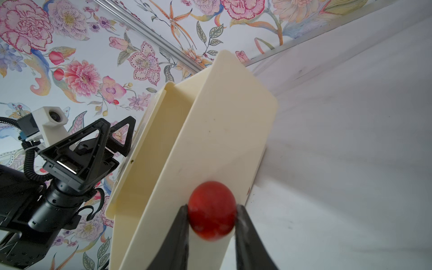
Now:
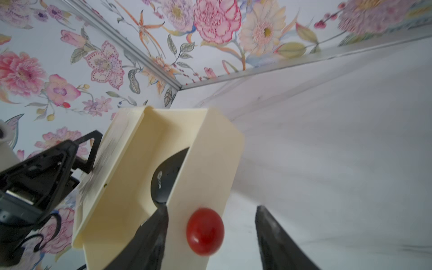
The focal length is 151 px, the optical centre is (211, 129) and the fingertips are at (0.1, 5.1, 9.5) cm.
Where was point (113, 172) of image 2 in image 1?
[140, 150]
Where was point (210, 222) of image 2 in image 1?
[218, 198]
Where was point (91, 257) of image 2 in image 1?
[118, 227]
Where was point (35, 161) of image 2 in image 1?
[77, 137]
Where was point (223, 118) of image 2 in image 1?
[241, 67]
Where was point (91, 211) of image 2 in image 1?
[121, 184]
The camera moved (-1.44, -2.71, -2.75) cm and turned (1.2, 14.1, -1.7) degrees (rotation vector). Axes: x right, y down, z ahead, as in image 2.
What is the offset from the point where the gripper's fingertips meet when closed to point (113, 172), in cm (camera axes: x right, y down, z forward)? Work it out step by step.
Match in image 1: (140, 150)
Lens distortion: small
Corrected for the turn = (140, 150) rotated by (-1.2, -14.1, 1.7) degrees = (86, 154)
Parallax in x = 86 - 113 = -27 px
Pixels from centre = 86 - 211 = -125 px
Depth = (focal length * move right - pixels from centre * move ahead) / parallax = (151 * (-1.44) - (-125) * (-2.75)) / (-27) = (-217.44 - 343.75) / (-27) = -561.19 / (-27) = 20.8 cm
Right of the camera ≈ -13.4 cm
Down from the camera ≈ 5.5 cm
Offset = (right, down, depth) - fingertips = (-13.4, 5.5, 20.8) - (0.1, 5.1, 9.5) = (-13.5, 0.4, 11.3) cm
Would closing now pinch that exact spot? no
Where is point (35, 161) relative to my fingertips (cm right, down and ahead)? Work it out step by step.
Match in image 1: (77, 137)
Lens distortion: small
Corrected for the turn = (77, 137) rotated by (-1.2, -14.1, 1.7) degrees = (-11, 137)
Parallax in x = -11 - 35 = -46 px
Pixels from centre = -11 - 211 = -222 px
Depth = (focal length * move right - pixels from centre * move ahead) / parallax = (151 * (-1.44) - (-222) * (-2.75)) / (-46) = (-217.44 - 610.5) / (-46) = -827.94 / (-46) = 18.0 cm
Right of the camera ≈ -21.0 cm
Down from the camera ≈ 3.6 cm
Offset = (right, down, depth) - fingertips = (-21.0, 3.6, 18.0) - (0.1, 5.1, 9.5) = (-21.1, -1.5, 8.5) cm
Would closing now pinch that exact spot? no
